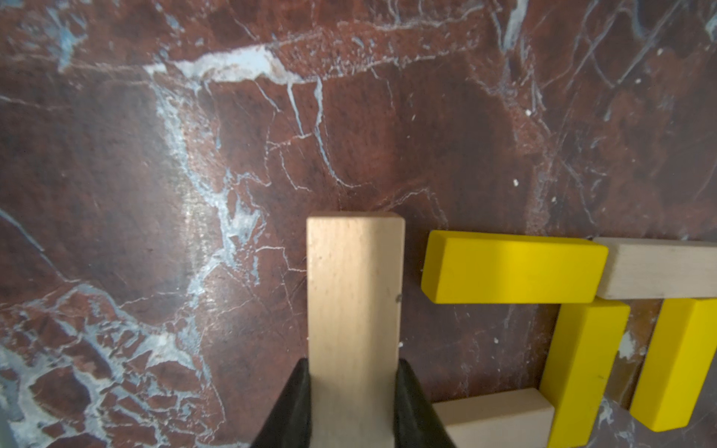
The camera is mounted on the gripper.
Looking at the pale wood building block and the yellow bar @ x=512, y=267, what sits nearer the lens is the pale wood building block.
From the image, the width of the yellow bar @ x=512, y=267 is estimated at 3.2 cm.
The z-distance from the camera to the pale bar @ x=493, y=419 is 14.0 cm.
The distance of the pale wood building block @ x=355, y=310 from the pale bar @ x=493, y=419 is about 12.5 cm.
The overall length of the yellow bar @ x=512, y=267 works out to 9.4 cm.
